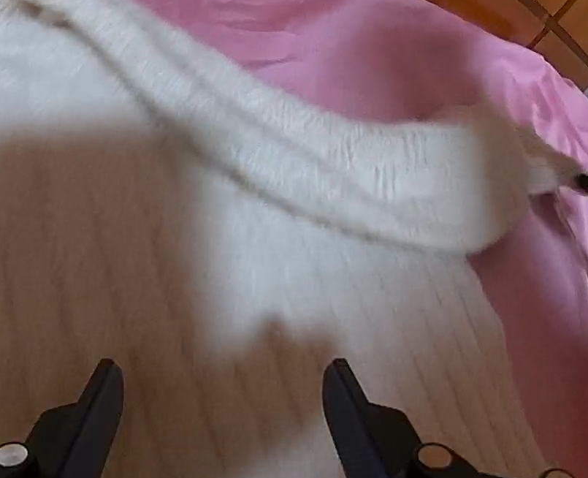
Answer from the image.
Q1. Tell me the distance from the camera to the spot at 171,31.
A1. ~22.9 centimeters.

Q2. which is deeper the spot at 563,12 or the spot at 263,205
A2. The spot at 563,12.

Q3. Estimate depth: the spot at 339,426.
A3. ~10.5 centimeters.

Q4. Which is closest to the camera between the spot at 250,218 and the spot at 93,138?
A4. The spot at 93,138.

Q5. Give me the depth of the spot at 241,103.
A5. ~22.3 centimeters.

